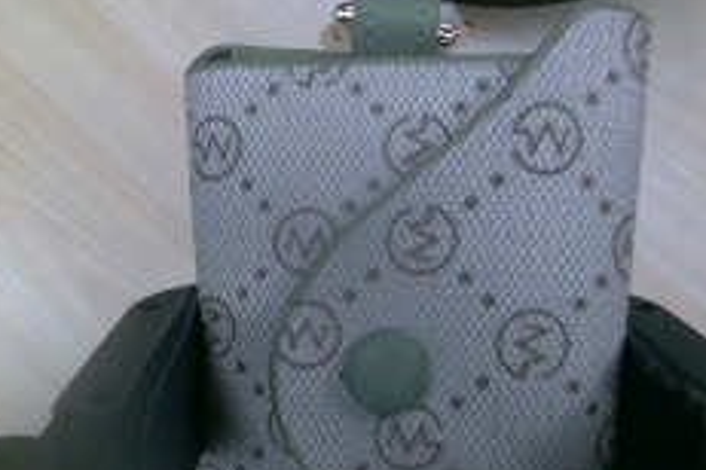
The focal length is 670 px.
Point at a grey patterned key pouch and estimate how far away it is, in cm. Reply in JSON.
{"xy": [414, 181], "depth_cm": 7.6}
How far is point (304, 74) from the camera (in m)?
0.078
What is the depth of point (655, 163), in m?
0.180
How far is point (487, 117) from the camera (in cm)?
7.4
